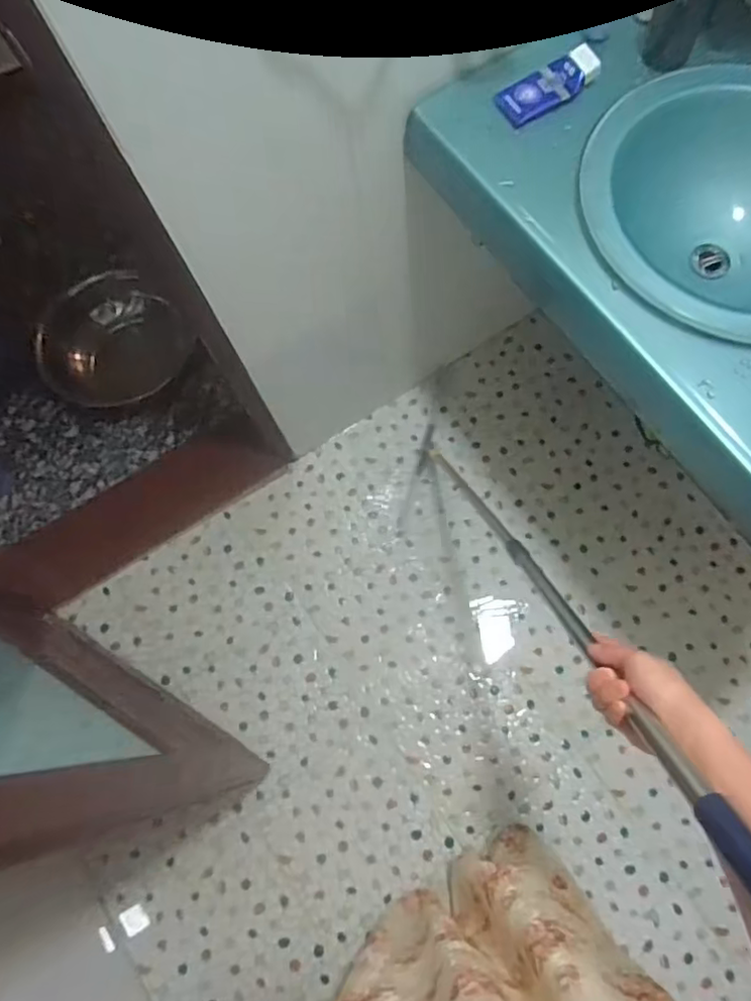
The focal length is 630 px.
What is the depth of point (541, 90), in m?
0.834
